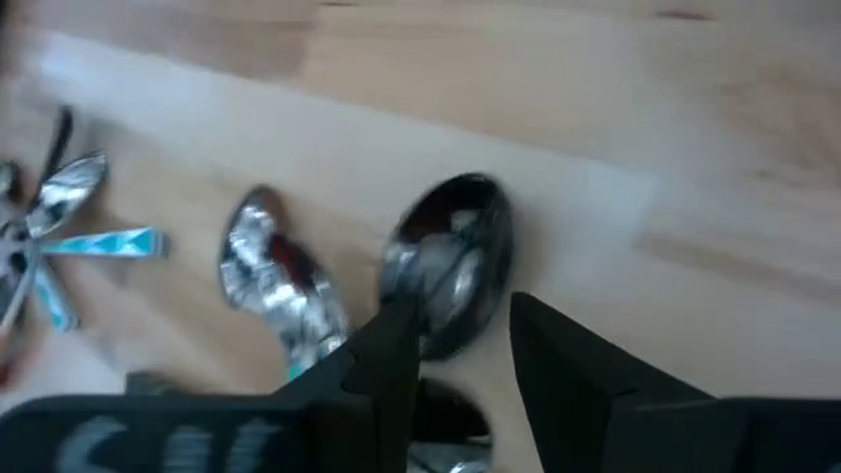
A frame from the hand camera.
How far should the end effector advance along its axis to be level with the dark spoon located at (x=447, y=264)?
Close to 0.013 m.
